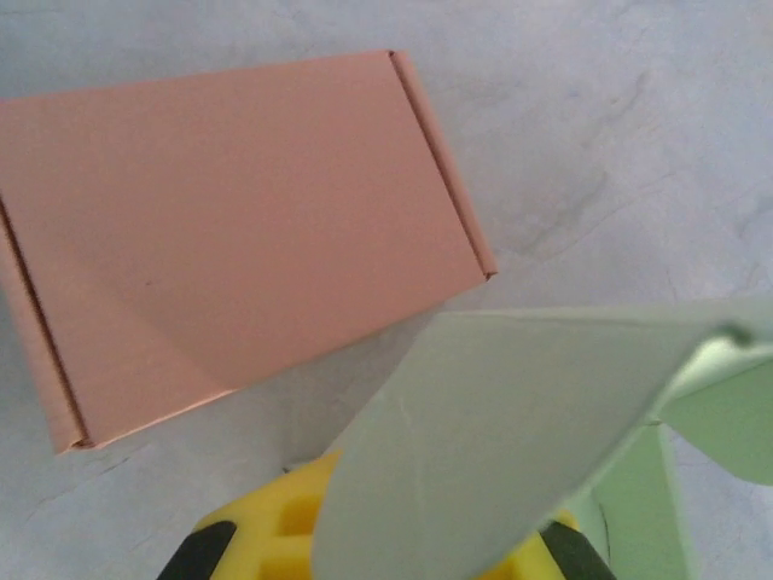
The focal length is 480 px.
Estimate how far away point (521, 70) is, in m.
0.275
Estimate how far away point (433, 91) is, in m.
0.247
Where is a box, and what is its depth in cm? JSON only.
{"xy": [210, 230], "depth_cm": 14.8}
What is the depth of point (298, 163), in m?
0.164
